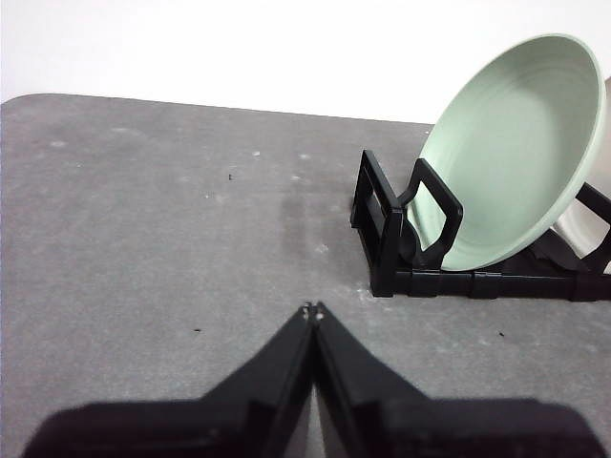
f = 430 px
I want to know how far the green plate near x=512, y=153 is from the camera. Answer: It's about 35.8 cm away.
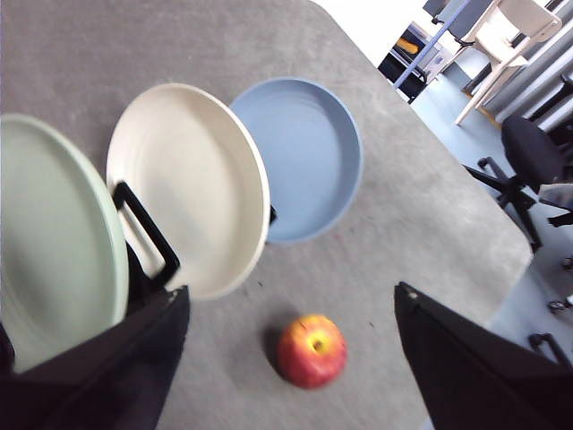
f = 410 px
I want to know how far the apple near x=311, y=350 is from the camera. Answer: It's about 42.1 cm away.
